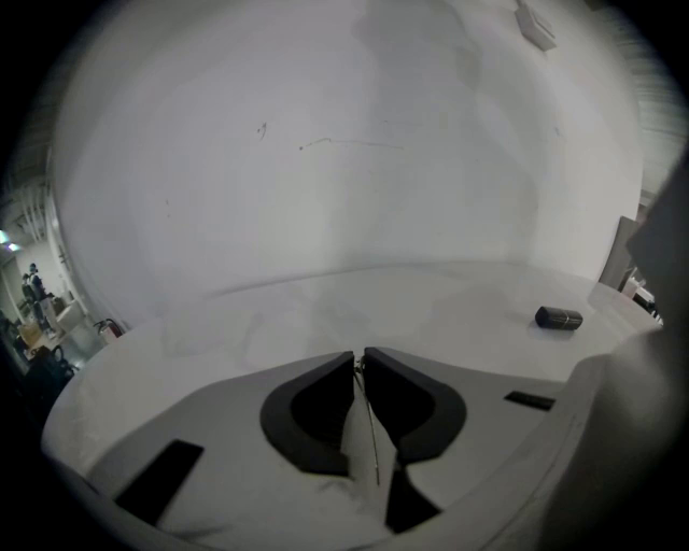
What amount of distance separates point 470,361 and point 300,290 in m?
0.189

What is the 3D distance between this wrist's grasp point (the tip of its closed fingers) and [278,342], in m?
0.071

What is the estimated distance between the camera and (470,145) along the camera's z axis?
6.63 inches

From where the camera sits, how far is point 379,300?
17.3 cm

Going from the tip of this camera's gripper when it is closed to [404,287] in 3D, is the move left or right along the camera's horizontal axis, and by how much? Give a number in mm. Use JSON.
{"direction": "right", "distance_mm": 60}

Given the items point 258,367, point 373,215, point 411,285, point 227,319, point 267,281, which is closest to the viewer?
point 258,367

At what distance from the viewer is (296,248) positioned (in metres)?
0.236

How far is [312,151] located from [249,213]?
0.127 meters

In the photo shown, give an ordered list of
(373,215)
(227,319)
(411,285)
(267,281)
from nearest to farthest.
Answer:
(227,319), (411,285), (373,215), (267,281)

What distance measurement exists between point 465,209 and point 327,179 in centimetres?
21.3

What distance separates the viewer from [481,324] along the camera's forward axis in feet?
0.437

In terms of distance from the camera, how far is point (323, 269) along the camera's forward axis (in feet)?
0.820

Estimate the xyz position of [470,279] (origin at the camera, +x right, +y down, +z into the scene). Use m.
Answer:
(0.177, 0.008, 0.204)

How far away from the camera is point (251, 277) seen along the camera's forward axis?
253 mm

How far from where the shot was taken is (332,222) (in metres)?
0.221

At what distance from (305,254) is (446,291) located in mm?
202

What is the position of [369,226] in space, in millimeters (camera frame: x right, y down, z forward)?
(30, -68, 226)

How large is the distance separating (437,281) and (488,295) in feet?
0.231

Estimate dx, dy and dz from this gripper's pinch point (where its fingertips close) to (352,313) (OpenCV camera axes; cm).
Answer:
(-0.4, -1.4, 4.7)

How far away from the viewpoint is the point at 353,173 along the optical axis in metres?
0.194

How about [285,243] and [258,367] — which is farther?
[285,243]

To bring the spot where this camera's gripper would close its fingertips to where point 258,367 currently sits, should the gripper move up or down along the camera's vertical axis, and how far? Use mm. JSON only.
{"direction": "down", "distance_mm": 23}

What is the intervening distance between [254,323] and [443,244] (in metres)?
0.280

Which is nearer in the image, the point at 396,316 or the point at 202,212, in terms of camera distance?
the point at 396,316

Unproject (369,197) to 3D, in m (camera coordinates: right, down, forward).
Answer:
(0.028, -0.105, 0.208)

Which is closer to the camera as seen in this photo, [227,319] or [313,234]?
[227,319]

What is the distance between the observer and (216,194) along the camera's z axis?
193 millimetres
